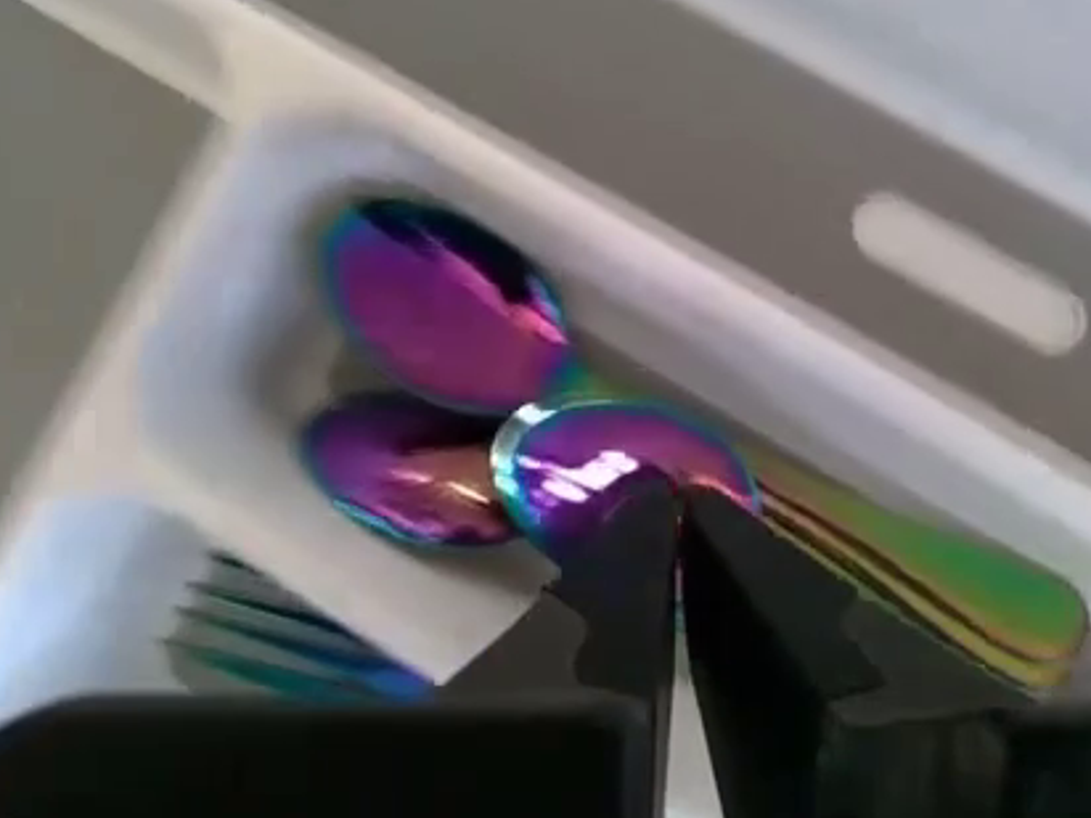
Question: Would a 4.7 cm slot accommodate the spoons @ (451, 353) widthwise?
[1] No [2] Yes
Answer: 2

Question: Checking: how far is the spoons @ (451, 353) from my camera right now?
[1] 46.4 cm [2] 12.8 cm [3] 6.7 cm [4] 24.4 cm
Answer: 2

